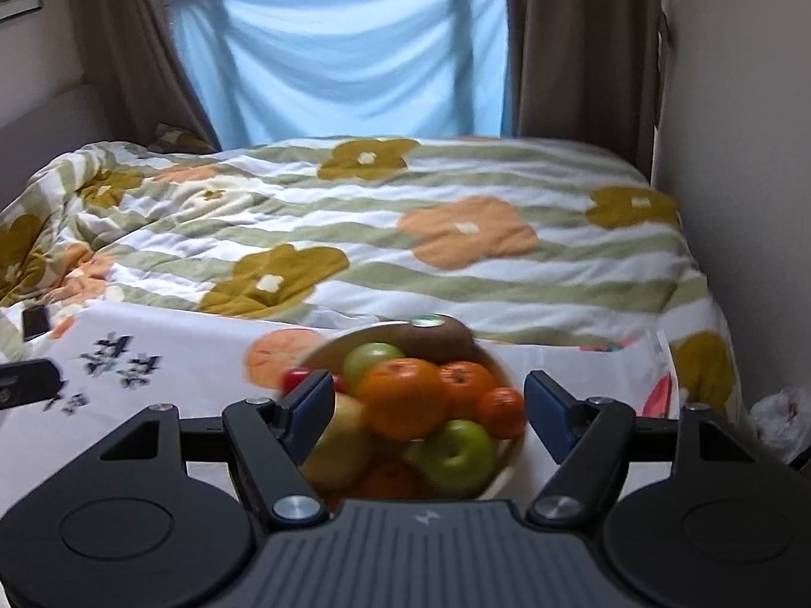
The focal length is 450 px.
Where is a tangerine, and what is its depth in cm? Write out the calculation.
Pixel: (404, 398)
Endpoints: (364, 406), (445, 391)
Apparent size = √((445 − 364)² + (406 − 391)²) = 82 px
Actual size ≈ 5.4 cm
Depth = focal length × actual size / apparent size = 450 × 5.4 / 82 = 29.6 cm
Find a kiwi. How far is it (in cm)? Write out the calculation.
Pixel: (437, 339)
Endpoints: (395, 339), (474, 339)
Apparent size = 474 − 395 = 79 px
Actual size ≈ 6.2 cm
Depth = focal length × actual size / apparent size = 450 × 6.2 / 79 = 35.3 cm
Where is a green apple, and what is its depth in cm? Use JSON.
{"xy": [457, 460], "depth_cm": 26.5}
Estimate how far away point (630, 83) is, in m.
1.229
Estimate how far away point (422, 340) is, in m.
0.345
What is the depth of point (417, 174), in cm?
113.4
